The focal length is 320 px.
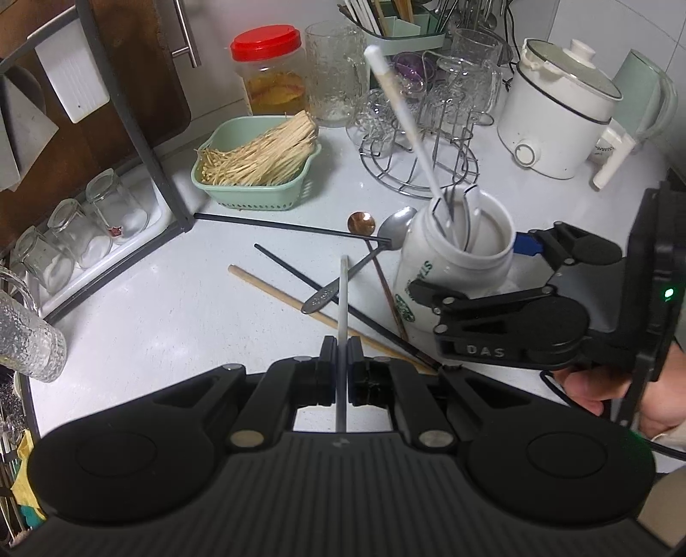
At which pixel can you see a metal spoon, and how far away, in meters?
[365, 261], 0.344 meters

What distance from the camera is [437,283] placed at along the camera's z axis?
0.227m

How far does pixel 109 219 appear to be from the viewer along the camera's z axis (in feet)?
1.044

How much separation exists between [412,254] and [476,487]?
0.202 m

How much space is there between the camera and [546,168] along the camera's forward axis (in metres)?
0.410

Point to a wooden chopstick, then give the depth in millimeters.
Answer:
[291,302], 317 millimeters

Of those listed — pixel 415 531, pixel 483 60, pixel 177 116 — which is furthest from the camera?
pixel 483 60

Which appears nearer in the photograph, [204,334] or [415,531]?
[415,531]

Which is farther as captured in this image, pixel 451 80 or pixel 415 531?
pixel 451 80

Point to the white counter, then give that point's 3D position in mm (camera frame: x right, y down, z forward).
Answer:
(150, 309), at (-216, 44, 313)

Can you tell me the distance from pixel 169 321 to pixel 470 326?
29.3 cm

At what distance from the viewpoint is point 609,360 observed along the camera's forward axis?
12.3 centimetres

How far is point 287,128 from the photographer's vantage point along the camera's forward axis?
330mm

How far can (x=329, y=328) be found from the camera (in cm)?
30.7

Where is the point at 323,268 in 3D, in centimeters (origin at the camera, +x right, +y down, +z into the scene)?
(-2.0, -0.2, 34.0)

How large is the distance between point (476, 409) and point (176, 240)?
38.4 cm

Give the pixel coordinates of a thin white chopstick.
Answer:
(343, 309)

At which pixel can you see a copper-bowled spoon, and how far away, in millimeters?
(361, 223), 365 millimeters

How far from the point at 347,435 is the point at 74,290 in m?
0.419

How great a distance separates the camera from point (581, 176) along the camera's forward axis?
0.437 meters

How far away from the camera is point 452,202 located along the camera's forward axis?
0.219 metres

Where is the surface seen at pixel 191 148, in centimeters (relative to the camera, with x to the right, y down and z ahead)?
(-24.2, -19.5, 44.9)
